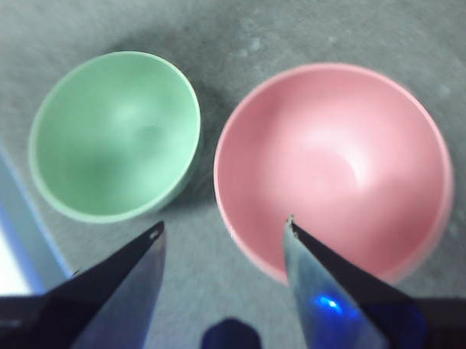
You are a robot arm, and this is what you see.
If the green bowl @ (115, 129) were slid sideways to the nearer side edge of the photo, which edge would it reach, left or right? left
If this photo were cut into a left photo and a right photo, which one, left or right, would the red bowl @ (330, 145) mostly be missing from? left
